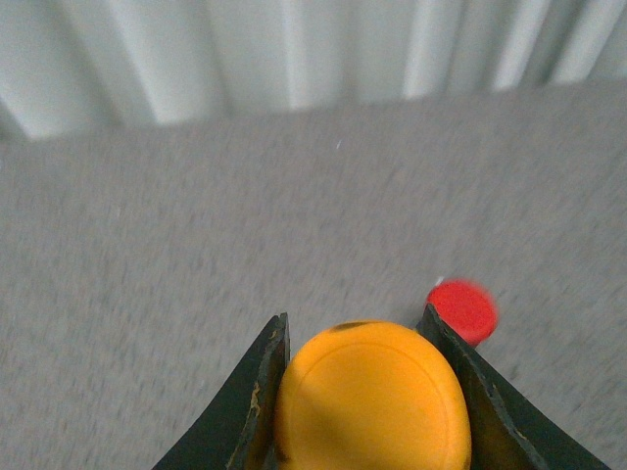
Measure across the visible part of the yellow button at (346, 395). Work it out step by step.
Physical span ≈ 3.5 cm
Edge pixels: (278, 395), (461, 395)
Apparent span = 461 - 278 = 183 px
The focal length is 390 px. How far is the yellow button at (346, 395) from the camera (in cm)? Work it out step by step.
Depth = focal length × physical span / apparent span = 390 × 3.5 / 183 = 7.5 cm
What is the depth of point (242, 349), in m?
0.271
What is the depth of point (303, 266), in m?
0.312
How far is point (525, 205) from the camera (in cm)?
34.1
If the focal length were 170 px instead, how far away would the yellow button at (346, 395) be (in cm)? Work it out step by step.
Depth = focal length × physical span / apparent span = 170 × 3.5 / 183 = 3.3 cm
